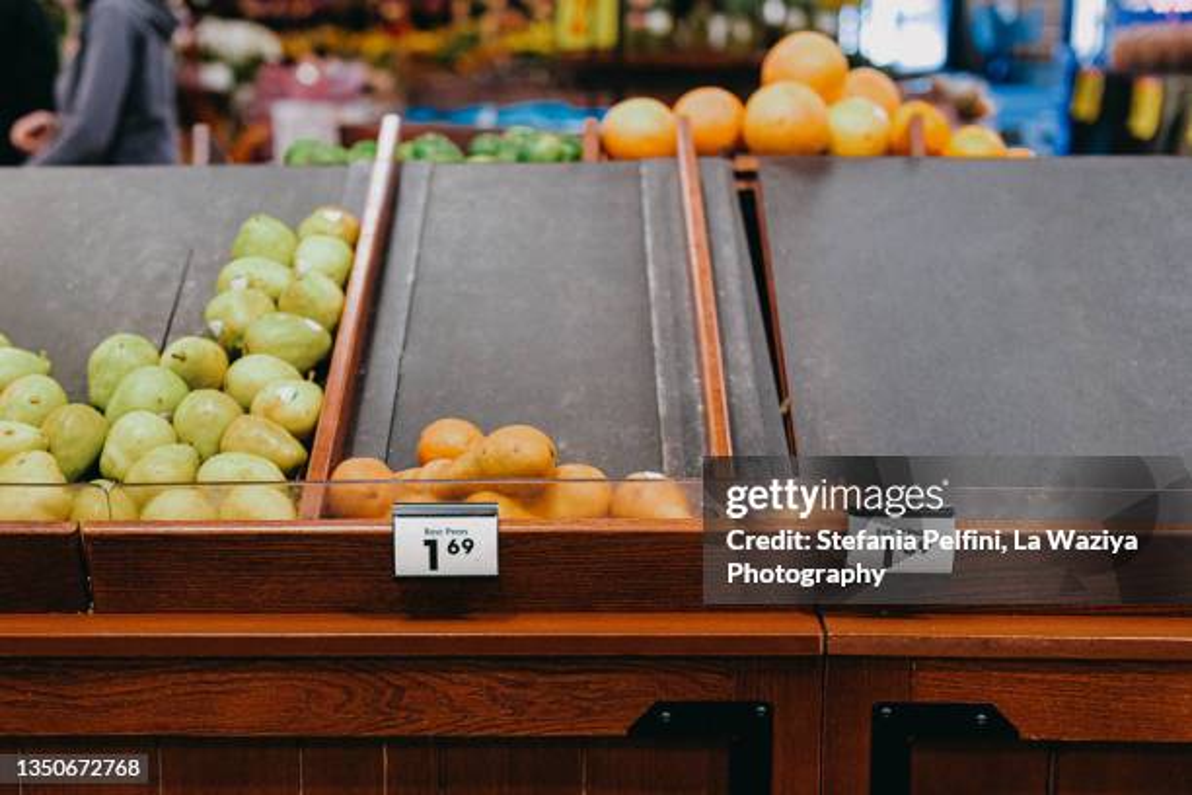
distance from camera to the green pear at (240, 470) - 5.1 feet.
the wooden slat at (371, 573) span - 1.6 feet.
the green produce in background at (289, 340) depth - 5.8 feet.
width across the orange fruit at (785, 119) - 0.3 feet.
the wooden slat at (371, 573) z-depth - 4.8 feet.
